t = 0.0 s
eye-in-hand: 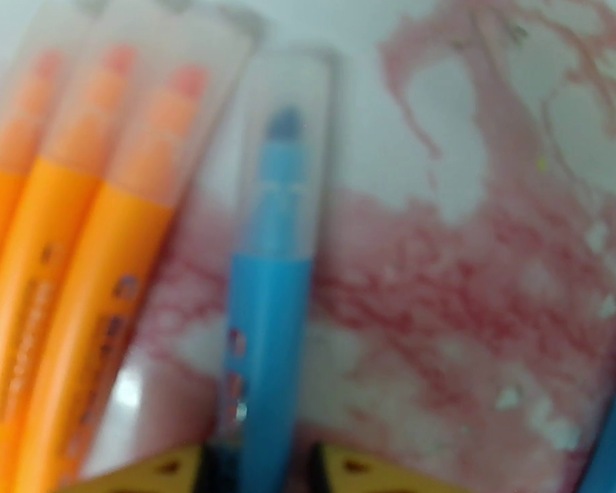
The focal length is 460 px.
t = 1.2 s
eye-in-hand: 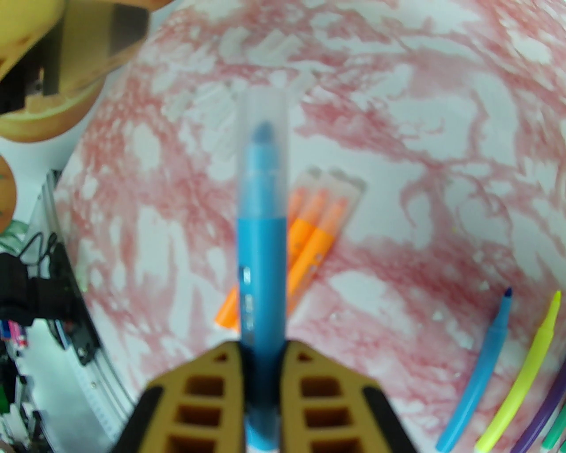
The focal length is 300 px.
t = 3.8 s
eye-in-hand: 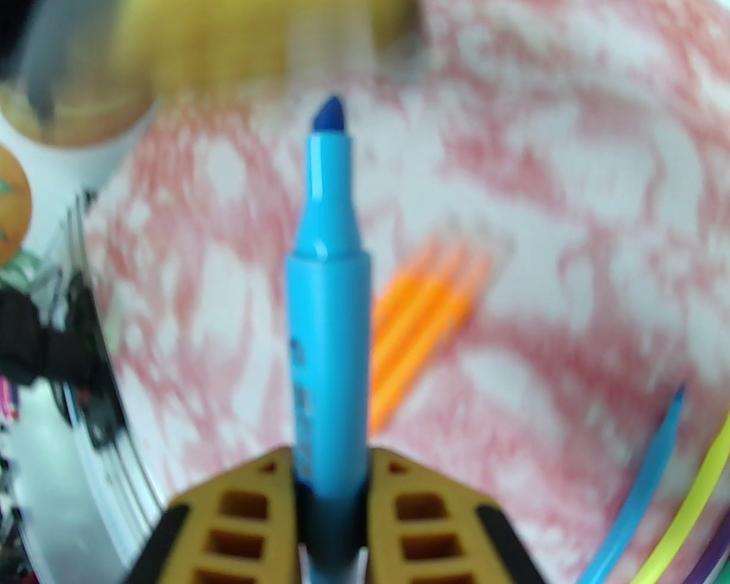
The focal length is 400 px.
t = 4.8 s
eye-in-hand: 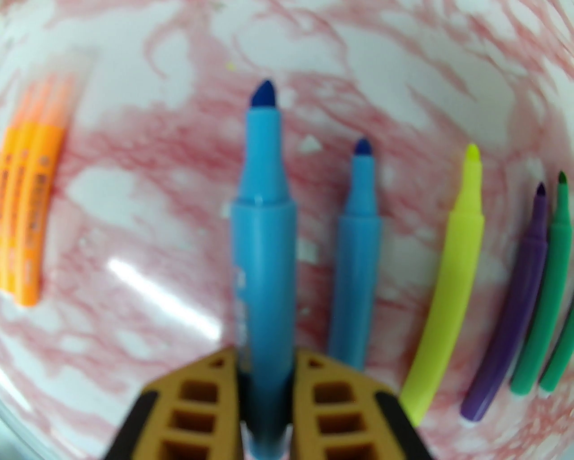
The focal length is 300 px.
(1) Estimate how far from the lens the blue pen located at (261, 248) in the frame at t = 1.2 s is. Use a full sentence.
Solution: The camera's distance to the blue pen located at (261, 248) in the frame at t = 1.2 s comes out to 3.1 inches.
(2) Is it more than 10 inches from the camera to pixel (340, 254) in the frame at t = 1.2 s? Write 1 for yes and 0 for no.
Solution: 0
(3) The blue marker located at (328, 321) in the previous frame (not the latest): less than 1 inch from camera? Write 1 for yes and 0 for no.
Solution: 0
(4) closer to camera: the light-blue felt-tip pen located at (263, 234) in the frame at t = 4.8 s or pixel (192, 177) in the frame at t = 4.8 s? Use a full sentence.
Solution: Weighing the light-blue felt-tip pen located at (263, 234) in the frame at t = 4.8 s against pixel (192, 177) in the frame at t = 4.8 s for camera distance, the nearer is the light-blue felt-tip pen located at (263, 234) in the frame at t = 4.8 s.
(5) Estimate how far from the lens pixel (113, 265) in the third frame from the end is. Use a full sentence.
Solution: Along the camera's viewing axis, pixel (113, 265) in the third frame from the end is 12.0 inches out.
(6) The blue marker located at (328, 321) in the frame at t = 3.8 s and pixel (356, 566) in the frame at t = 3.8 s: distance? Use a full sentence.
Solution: The blue marker located at (328, 321) in the frame at t = 3.8 s and pixel (356, 566) in the frame at t = 3.8 s are 2.6 inches apart.
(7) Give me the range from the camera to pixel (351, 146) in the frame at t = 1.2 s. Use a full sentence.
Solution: From the look of it, pixel (351, 146) in the frame at t = 1.2 s is 8.0 inches from the camera.
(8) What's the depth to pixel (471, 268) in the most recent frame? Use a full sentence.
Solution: In camera coordinates, pixel (471, 268) in the most recent frame has a depth of 3.4 inches.
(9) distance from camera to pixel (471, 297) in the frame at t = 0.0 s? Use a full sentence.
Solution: From where the picture was taken, pixel (471, 297) in the frame at t = 0.0 s is about 3.7 inches away.
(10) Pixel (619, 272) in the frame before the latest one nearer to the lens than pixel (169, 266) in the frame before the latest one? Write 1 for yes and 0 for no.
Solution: 1
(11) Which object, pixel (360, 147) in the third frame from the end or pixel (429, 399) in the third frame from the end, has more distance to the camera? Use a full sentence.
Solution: Comparing pixel (360, 147) in the third frame from the end with pixel (429, 399) in the third frame from the end, the object at greater depth is pixel (360, 147) in the third frame from the end.
